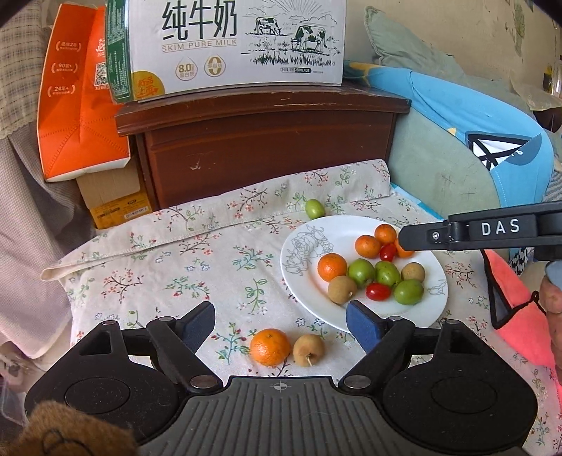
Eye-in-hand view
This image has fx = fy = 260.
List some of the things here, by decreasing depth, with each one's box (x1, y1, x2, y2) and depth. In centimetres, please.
- green pillow: [388, 108, 500, 218], 42.1 cm
- yellow cardboard box: [77, 157, 152, 229], 41.5 cm
- brown wooden cabinet: [116, 85, 410, 209], 32.1 cm
- white plate: [280, 215, 448, 332], 30.8 cm
- red cherry tomato: [380, 244, 397, 262], 30.2 cm
- red cherry tomato: [366, 283, 392, 301], 25.4 cm
- white milk carton box: [105, 0, 346, 102], 24.8 cm

